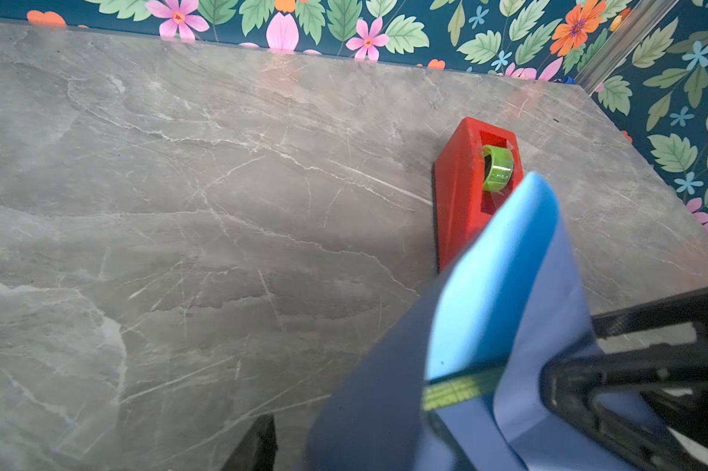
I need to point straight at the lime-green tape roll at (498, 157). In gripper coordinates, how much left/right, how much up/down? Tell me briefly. Shift 13.5 cm right and 3.0 cm up.
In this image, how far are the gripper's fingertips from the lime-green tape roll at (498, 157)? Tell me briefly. roughly 26.1 cm
